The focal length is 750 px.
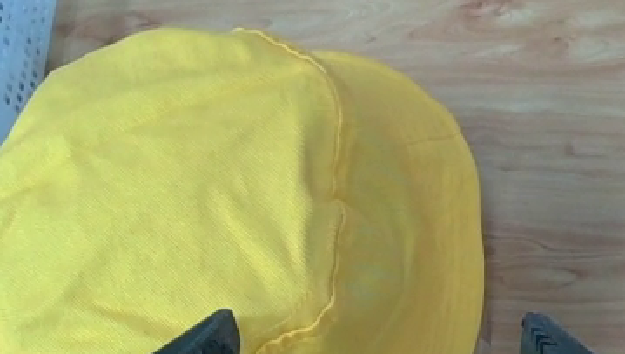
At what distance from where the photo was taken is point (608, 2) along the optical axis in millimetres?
471

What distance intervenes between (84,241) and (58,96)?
0.062 metres

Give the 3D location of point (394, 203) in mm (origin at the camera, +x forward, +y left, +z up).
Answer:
(276, -31, -10)

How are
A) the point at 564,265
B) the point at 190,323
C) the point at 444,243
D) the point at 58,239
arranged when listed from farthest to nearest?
the point at 564,265 → the point at 444,243 → the point at 58,239 → the point at 190,323

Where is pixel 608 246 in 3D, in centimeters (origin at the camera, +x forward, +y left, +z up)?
(40.6, -16.9, -3.9)

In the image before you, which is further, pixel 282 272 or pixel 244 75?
pixel 244 75

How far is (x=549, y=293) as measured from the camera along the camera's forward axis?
409 mm

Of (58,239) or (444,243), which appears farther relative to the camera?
(444,243)

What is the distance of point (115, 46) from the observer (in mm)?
291

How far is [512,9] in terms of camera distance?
0.500 m

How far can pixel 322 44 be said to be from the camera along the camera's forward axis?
0.555 m

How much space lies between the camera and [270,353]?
226 mm

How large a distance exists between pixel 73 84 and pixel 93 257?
0.234ft

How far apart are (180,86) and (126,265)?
0.065m

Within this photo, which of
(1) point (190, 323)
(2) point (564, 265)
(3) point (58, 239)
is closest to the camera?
(1) point (190, 323)

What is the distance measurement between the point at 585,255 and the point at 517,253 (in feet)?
0.129

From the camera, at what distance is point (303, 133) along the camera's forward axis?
24.7cm

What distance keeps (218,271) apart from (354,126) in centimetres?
7.2

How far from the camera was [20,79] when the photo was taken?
61.5 centimetres

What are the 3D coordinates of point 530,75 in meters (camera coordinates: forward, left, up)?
(0.473, -0.141, 0.065)

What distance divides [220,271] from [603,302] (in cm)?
25.3

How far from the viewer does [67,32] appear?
675 mm
